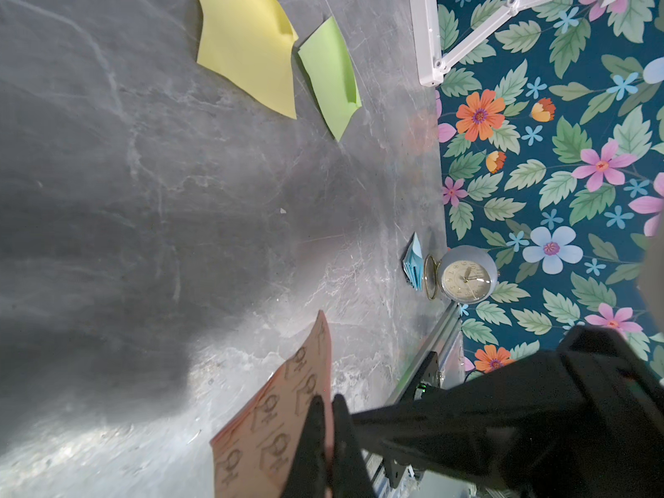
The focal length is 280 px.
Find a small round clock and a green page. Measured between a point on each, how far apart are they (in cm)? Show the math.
Small round clock: at (464, 274), depth: about 44.2 cm
Green page: at (323, 52), depth: about 24.3 cm
Gap across the image: about 29.3 cm
Depth gap = 44.2 - 24.3 = 19.9 cm
Straight-line distance = sqrt(gap across the image^2 + depth gap^2) = sqrt(29.3^2 + 19.9^2) = 35.4 cm
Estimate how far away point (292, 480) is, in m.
0.062
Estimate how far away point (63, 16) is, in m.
0.110
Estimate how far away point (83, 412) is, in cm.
11.2
